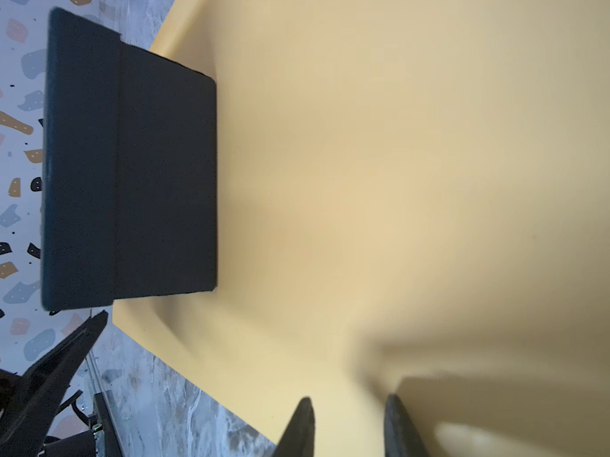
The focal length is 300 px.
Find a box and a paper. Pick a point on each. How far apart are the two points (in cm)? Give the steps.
Box: at (159, 186), depth ~ 15.9 cm
Paper: at (437, 162), depth ~ 8.4 cm
Difference in the image plane ~ 12.6 cm
Depth difference = 15.9 - 8.4 = 7.5 cm
Straight-line distance = sqrt(difference in the image plane**2 + depth difference**2) = sqrt(12.6**2 + 7.5**2) = 14.7 cm
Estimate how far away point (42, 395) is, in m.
0.168
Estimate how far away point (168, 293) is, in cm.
16.2
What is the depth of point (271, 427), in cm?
14.3
